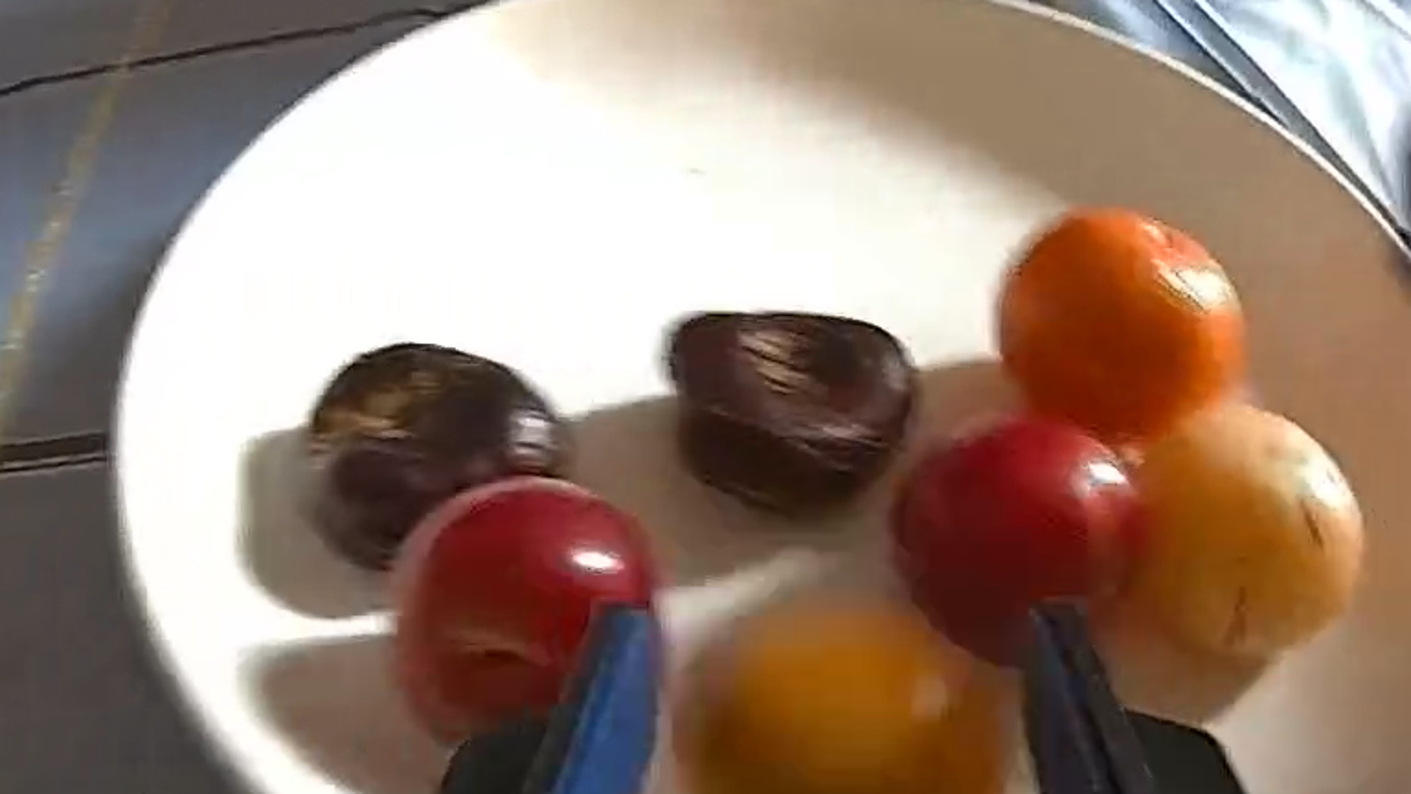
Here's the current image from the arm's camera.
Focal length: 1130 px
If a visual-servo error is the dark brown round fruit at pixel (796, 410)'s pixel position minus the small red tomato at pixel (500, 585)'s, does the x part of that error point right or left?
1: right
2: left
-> 1: right
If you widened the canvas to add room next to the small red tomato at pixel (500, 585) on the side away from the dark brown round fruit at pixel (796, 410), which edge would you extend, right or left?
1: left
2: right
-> 1: left
